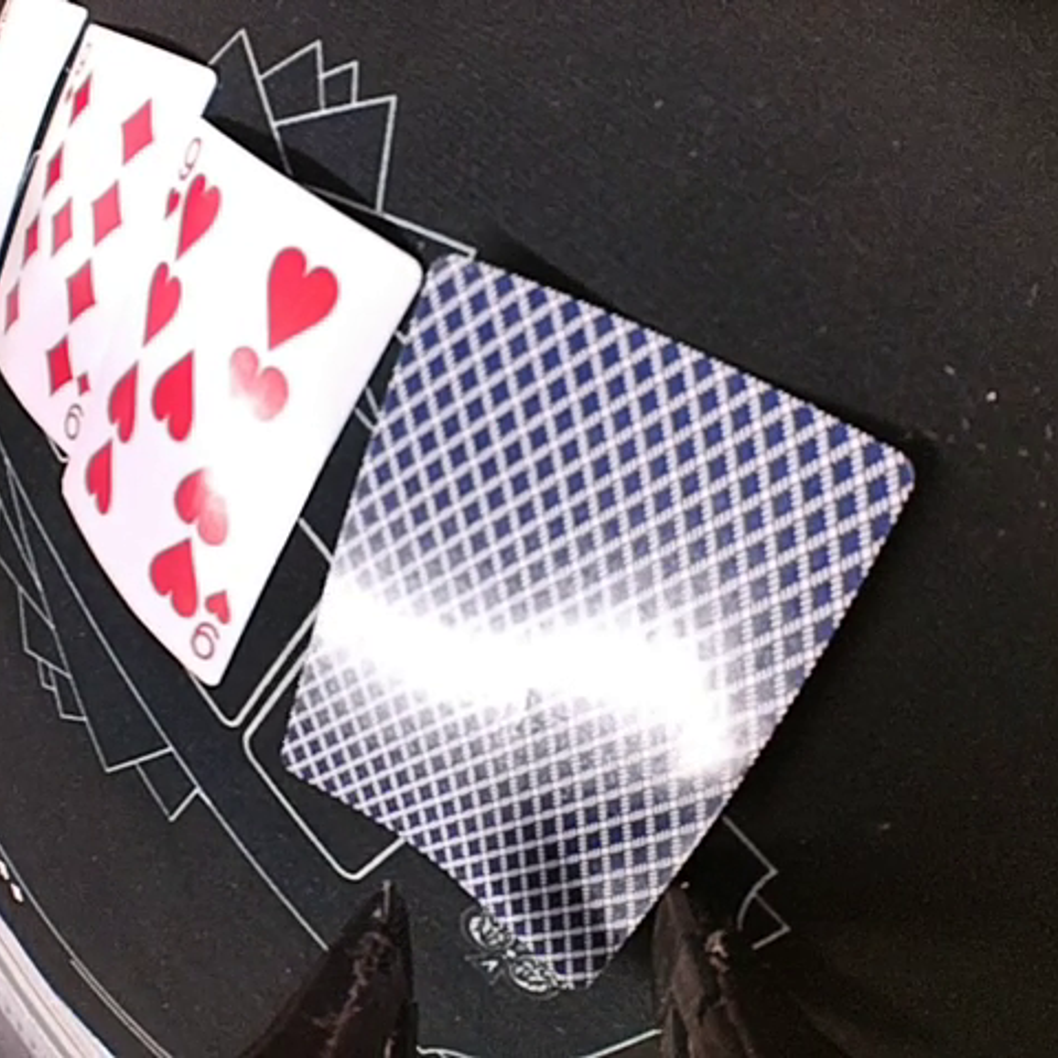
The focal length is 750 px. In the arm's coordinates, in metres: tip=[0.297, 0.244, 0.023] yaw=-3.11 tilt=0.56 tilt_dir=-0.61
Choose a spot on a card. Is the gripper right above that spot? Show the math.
Card: pixel (272, 307)
Where the gripper would land: (556, 901)
Error right in the image: about -0.043 m
Error up in the image: about 0.086 m
Image right, in the arm's axes = (cos(yaw), sin(yaw)) = (cos(-3.11), sin(-3.11)) = (-1.000, -0.032)
Image up, in the arm's axes = (-sin(yaw), cos(yaw)) = (0.032, -1.000)
Move = error right * image right + error up * image up = -0.043 * (-1.000, -0.032) + 0.086 * (0.032, -1.000) = (0.046, -0.085) m
New position = tip + move = (0.297, 0.244) + (0.046, -0.085) = (0.343, 0.159) m
Distance to move = sqrt(0.046^2 + (-0.085)^2) = 0.097 m
Lined up (within 0.02 m)? 0.097 >= 0.02, so no
